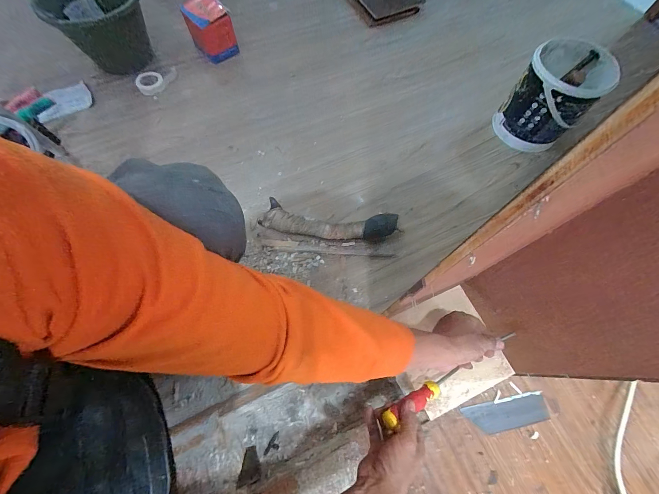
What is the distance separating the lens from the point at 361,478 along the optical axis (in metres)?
0.36

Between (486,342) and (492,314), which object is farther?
(492,314)

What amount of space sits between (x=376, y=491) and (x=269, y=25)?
1.14 meters

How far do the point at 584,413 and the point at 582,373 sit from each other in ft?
0.77

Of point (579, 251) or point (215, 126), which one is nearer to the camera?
point (579, 251)

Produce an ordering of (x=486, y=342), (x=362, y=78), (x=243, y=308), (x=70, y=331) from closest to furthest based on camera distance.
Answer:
(x=70, y=331) → (x=243, y=308) → (x=486, y=342) → (x=362, y=78)

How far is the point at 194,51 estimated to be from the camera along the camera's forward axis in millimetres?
881

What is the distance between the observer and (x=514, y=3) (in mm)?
1004

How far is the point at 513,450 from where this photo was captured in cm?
51.5

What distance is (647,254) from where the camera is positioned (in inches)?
10.78

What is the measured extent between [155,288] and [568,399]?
723mm

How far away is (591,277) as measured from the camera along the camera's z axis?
1.095ft

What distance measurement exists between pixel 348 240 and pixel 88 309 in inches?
20.80

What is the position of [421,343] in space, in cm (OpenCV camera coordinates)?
(12.5, 13.1, 39.1)

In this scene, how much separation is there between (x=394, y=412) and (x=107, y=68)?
1.13 m

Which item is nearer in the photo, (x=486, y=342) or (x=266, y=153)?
(x=486, y=342)

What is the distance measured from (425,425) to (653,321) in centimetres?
37.6

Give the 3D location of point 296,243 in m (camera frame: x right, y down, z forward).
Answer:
(-0.074, -0.008, 0.654)

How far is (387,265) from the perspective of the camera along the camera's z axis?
2.118 feet

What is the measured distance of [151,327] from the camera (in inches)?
7.49

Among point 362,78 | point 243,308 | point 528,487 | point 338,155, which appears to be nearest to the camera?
point 243,308

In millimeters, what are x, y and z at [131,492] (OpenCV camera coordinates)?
(-156, 194, 228)

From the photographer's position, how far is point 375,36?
0.93 metres
